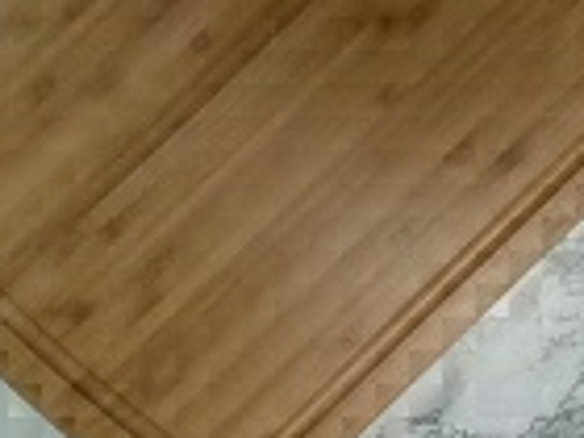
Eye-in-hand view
Could you check if the point at 306,31 is closer to the camera than 40 cm?
Nope
depth of the point at 10,327
[cm]
~52.1 cm
From this vantage point, how far off is the cutting board at 252,110, in cm?
~51.0 cm
Check: the point at 18,369 nearer than 100 cm to camera?
Yep
distance camera the point at 485,339
[cm]
~51.3 cm
Depth reading at the point at 281,156, in cm?
~50.9 cm
the camera and the point at 335,43 more than 100 cm apart?
Nope
From this vantage point, how far off is the point at 31,385, in cm?
~52.2 cm
